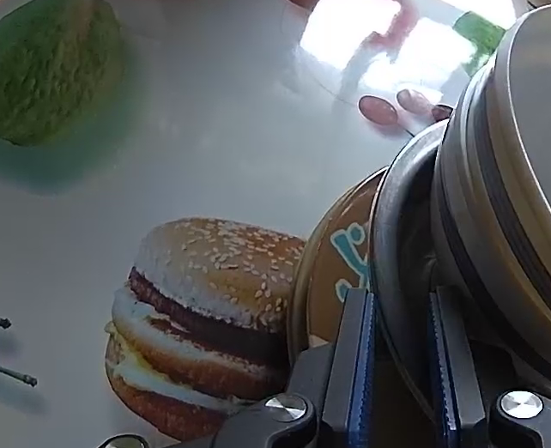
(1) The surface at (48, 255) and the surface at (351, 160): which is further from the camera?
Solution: The surface at (351, 160).
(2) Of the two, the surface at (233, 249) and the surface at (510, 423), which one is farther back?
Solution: The surface at (233, 249).
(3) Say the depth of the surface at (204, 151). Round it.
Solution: 8 in.
